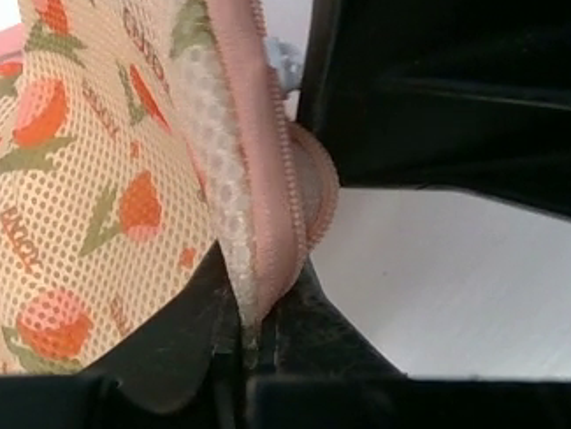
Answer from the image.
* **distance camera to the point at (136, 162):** 6.9 inches
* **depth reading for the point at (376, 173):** 4.3 inches
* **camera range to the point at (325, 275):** 10.6 inches
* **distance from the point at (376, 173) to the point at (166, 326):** 1.6 inches
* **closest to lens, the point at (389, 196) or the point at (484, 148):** The point at (484, 148)
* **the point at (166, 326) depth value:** 3.7 inches
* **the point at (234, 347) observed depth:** 3.5 inches
